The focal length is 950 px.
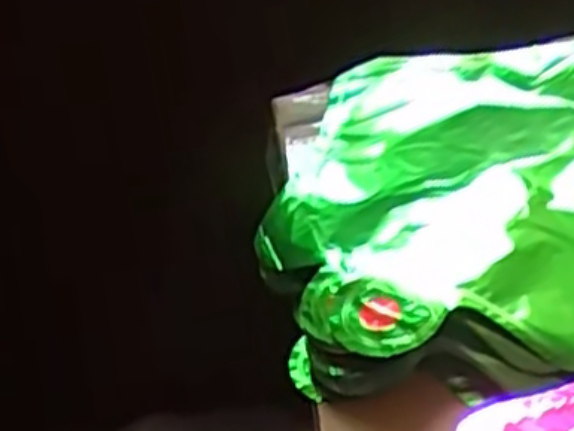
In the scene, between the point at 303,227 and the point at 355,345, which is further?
the point at 303,227

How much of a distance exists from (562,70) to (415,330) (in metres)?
0.24

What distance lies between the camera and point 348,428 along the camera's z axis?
1.150ft

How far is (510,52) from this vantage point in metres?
0.54

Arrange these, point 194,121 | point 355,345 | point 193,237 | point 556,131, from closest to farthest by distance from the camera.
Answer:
1. point 355,345
2. point 556,131
3. point 194,121
4. point 193,237

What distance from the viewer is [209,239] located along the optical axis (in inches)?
34.55

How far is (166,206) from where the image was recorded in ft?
2.62

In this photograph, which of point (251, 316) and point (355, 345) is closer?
point (355, 345)

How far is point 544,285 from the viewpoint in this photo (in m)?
0.38

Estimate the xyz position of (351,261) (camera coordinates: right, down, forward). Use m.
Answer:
(0.027, 0.019, 0.398)

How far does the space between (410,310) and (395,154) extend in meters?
0.13

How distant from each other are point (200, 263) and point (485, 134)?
1.597 feet

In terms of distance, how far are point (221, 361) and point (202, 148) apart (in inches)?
18.28

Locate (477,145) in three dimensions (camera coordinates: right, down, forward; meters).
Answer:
(0.094, -0.035, 0.469)

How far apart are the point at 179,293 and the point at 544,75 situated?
1.710ft

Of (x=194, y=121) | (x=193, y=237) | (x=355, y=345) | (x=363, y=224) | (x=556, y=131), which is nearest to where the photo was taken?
(x=355, y=345)

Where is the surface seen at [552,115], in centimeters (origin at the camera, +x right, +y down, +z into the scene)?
(13.9, -5.3, 49.5)

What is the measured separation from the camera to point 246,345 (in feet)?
3.60

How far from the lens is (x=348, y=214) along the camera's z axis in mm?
438

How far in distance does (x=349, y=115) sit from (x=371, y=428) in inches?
9.02

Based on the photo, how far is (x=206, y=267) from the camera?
0.93 meters

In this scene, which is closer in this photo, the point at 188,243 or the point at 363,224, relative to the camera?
the point at 363,224

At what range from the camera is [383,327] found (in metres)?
0.36
